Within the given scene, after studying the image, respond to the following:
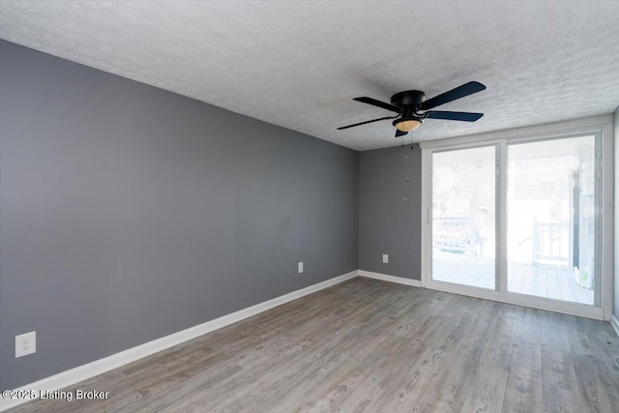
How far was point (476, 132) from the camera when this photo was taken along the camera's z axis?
12.9 ft

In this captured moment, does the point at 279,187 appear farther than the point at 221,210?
Yes

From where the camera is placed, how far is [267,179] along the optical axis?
3.54 meters

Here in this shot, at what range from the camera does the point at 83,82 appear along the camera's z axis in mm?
2121

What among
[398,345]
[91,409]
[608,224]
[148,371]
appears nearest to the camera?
[91,409]

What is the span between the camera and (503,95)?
8.56ft

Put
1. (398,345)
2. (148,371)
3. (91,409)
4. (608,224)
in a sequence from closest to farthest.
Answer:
(91,409) < (148,371) < (398,345) < (608,224)

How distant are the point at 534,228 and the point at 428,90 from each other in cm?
259

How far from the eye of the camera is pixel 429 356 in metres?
2.44

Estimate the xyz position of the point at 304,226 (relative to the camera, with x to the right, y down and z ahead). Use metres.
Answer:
(-0.08, 0.30, 4.11)

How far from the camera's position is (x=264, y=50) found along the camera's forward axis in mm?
1905

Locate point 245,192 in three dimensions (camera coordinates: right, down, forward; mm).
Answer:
(-757, -159, 3270)

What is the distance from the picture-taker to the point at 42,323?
1.93m

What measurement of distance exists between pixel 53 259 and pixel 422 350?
10.0ft

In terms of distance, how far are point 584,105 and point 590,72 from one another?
100 centimetres

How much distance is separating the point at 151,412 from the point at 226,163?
7.25 ft

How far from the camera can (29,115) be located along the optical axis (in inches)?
74.4

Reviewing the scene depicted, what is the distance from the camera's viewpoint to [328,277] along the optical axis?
455 centimetres

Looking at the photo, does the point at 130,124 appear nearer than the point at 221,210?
Yes

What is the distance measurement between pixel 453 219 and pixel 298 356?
3189 mm

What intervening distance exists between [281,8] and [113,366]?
9.29 feet

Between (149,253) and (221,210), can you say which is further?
(221,210)

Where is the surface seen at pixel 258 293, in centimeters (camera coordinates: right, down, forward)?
(-62, 107, 342)
